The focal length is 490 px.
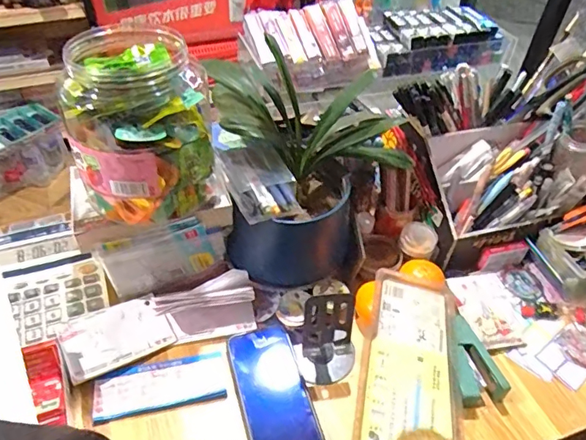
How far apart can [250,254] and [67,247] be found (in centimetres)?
25.5

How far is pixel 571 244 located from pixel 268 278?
410mm

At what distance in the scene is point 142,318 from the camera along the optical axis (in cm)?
61.7

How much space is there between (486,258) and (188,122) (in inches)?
17.97

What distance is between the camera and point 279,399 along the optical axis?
0.560m

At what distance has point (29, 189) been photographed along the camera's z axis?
6.444ft

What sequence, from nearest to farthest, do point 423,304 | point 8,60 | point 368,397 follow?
point 368,397 < point 423,304 < point 8,60

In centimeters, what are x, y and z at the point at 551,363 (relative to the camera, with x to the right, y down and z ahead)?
(32.4, 18.0, 61.6)

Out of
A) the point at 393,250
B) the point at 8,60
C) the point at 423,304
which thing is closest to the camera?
the point at 423,304

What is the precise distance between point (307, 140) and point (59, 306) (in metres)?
0.381

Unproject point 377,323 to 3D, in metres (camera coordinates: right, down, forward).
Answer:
(0.099, 0.121, 0.575)

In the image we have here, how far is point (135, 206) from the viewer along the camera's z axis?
516 millimetres

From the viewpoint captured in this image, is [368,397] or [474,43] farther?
[474,43]

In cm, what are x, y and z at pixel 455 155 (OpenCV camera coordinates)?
(23.4, -9.2, 70.4)

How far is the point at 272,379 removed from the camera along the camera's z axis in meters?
0.571

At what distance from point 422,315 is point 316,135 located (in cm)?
25.6

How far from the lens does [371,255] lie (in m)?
0.717

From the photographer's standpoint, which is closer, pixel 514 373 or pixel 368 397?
pixel 368 397

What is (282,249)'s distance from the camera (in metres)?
0.639

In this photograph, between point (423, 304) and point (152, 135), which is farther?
point (423, 304)

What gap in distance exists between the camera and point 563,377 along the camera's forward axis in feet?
1.986

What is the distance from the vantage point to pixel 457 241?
2.147ft

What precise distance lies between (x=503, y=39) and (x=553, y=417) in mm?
532
